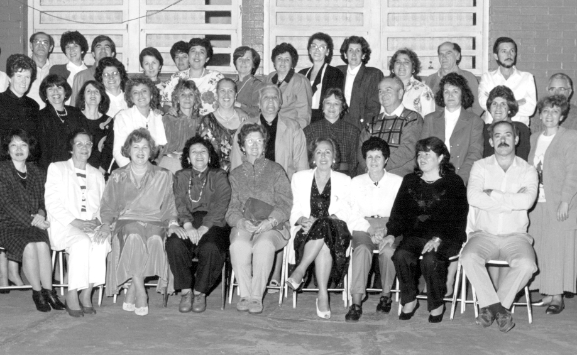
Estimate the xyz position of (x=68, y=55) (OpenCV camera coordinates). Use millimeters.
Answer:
(-2200, -1221, 7713)

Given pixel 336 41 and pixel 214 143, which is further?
pixel 336 41

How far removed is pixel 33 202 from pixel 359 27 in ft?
14.2

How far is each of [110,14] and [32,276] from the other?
4.11 metres

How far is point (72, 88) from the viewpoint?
7.43m

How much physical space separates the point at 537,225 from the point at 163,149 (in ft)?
10.6

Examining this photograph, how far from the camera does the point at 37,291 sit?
19.0ft

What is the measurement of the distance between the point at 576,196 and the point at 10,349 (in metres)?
4.46

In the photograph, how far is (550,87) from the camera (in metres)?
6.74

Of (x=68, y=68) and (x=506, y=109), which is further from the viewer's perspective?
(x=68, y=68)

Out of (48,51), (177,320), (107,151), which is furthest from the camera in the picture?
(48,51)

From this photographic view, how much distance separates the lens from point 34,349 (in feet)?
15.4

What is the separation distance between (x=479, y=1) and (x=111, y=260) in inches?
202

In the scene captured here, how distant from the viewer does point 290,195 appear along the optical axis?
6243mm

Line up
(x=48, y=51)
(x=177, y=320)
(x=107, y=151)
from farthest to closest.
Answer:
(x=48, y=51), (x=107, y=151), (x=177, y=320)

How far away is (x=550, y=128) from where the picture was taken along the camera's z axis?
253 inches

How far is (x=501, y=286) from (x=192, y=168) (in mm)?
2566

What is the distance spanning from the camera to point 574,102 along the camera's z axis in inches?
326

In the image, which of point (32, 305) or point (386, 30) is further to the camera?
point (386, 30)

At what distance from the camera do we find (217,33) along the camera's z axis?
348 inches

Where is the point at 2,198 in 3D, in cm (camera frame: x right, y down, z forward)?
(-222, 17, 599)

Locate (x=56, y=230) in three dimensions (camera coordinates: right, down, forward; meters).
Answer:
(-1.81, 0.42, 6.00)

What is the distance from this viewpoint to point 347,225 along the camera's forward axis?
20.3ft
